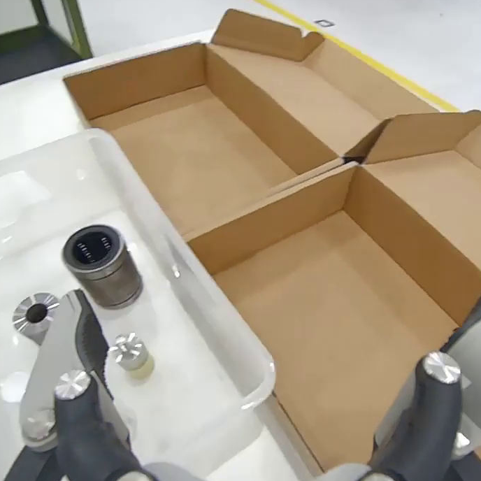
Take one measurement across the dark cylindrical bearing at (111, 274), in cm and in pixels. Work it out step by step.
Actual size ~ 8.1 cm
Edge pixels: (78, 231), (132, 302)
Size in pixels = sqrt((132 - 78)**2 + (302 - 231)**2) = 89 px
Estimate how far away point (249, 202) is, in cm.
32.5
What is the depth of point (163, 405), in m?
0.282
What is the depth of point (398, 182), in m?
0.358
